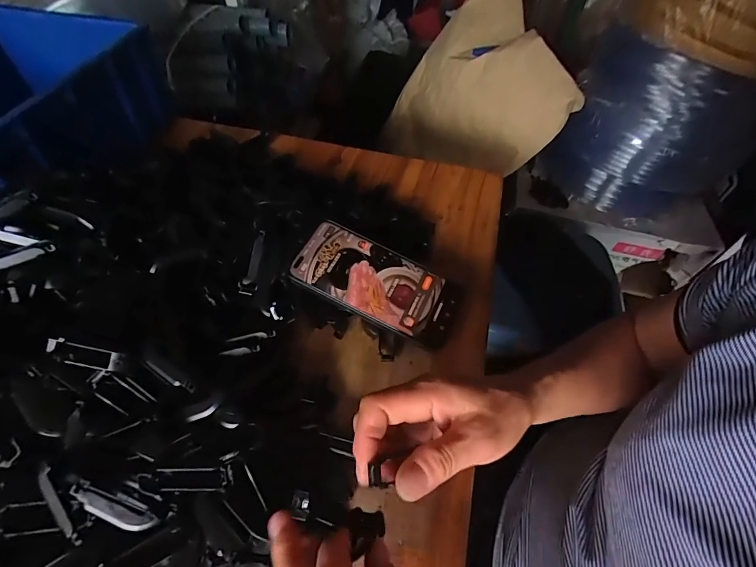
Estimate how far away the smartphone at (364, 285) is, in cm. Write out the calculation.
Edge pixels: (299, 250), (452, 326)
True size across the view ≈ 16.6 cm
Size in pixels = √((452 - 299)² + (326 - 250)²) = 171 px
Focal length ≈ 380 px
Distance from the camera = focal length × true size / size in pixels = 380 × 16.6 / 171 = 36.9 cm
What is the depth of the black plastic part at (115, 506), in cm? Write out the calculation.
Edge pixels: (72, 486), (154, 526)
True size across the view ≈ 5.6 cm
Size in pixels = √((154 - 72)² + (526 - 486)²) = 91 px
Distance from the camera = focal length × true size / size in pixels = 380 × 5.6 / 91 = 23.4 cm
